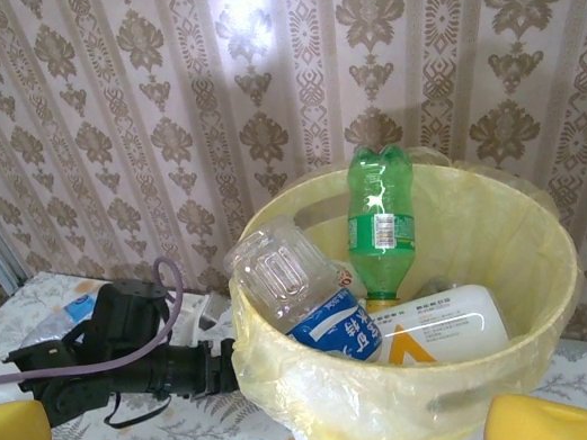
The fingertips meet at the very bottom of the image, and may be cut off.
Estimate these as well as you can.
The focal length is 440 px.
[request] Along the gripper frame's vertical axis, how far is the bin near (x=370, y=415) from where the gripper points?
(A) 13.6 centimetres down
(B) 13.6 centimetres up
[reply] (A)
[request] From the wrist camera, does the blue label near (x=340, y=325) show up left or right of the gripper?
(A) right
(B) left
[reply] (A)
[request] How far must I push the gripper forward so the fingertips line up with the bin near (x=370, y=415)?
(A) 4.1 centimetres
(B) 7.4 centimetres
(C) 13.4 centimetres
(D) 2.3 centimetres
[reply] (C)
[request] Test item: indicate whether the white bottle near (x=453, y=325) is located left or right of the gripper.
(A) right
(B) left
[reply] (A)
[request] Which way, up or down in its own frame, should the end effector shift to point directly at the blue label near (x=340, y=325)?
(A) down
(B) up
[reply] (A)
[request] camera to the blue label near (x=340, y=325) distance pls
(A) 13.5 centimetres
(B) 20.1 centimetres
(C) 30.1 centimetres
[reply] (C)
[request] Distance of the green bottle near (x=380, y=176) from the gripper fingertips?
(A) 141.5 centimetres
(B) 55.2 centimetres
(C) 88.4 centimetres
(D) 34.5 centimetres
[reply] (D)
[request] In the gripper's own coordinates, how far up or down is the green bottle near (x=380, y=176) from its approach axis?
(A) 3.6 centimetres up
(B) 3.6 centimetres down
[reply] (B)
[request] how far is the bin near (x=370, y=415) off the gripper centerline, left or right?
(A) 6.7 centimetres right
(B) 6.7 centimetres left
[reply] (A)
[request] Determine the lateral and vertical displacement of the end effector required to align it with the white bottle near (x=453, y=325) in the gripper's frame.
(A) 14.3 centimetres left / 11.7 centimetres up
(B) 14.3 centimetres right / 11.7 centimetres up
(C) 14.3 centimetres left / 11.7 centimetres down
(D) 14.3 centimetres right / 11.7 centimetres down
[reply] (D)
